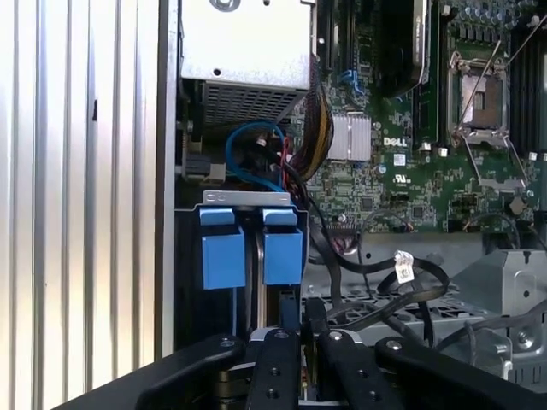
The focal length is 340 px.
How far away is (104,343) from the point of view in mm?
302

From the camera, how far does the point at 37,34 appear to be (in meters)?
0.284

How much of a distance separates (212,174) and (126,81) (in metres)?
0.158

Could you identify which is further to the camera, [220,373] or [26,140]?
[26,140]

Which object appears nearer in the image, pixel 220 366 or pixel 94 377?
pixel 220 366

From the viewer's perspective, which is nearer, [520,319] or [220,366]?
[220,366]

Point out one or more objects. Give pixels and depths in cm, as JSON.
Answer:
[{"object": "blue-clipped drive cage", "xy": [253, 248], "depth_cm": 17.9}]

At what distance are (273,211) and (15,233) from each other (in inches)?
9.67

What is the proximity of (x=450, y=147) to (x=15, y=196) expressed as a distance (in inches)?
16.29

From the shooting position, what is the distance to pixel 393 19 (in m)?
0.297

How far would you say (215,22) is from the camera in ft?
0.512

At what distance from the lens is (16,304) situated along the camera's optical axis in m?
0.285

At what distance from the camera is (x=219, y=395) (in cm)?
10.1

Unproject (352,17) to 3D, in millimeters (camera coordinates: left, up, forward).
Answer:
(-75, 185, 323)

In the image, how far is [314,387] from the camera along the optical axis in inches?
4.42

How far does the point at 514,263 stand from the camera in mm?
275

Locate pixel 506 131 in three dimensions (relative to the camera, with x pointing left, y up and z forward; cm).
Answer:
(-25.5, 8.6, 36.7)

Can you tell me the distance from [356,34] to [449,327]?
0.906 feet
